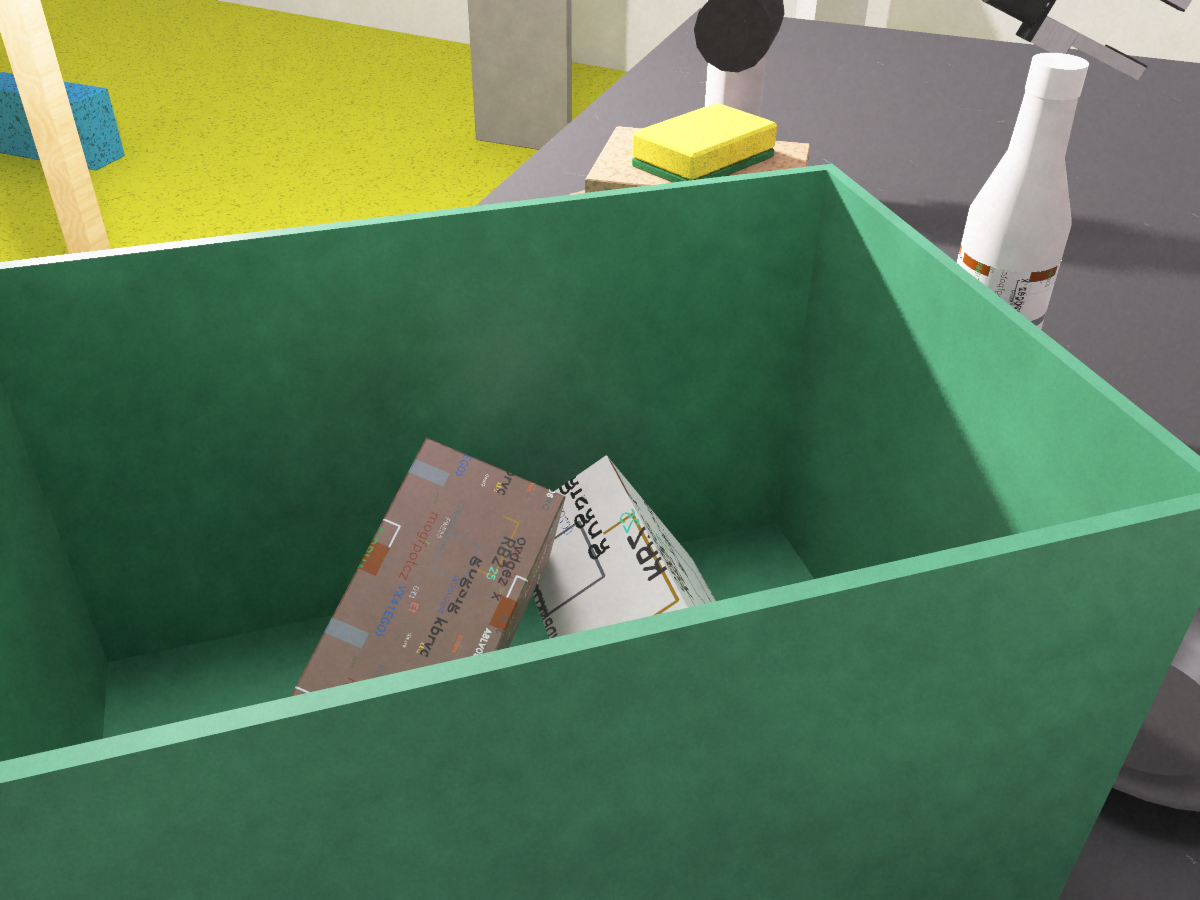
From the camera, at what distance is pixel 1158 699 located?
53.0cm

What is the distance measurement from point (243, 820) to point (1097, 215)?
96.0 centimetres

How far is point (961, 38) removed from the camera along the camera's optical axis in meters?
1.436

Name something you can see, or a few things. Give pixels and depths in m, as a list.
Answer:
- box (439, 572): 0.401 m

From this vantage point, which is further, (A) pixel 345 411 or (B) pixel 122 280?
(A) pixel 345 411

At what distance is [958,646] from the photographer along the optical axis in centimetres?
31.2

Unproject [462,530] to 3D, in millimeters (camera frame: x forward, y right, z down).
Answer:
(409, -52, 30)

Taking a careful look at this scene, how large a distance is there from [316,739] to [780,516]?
41.3cm

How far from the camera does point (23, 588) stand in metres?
0.423

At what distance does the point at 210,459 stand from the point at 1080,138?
100.7 cm

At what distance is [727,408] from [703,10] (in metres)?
0.476

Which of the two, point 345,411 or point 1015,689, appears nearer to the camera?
point 1015,689

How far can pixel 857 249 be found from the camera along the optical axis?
491mm

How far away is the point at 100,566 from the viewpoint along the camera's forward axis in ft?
1.670

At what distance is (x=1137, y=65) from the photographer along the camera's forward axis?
2.802 ft

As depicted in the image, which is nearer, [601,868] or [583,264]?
[601,868]

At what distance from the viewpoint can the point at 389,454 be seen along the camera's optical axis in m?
0.523

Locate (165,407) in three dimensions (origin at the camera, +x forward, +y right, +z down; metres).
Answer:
(0.472, -0.190, -0.019)
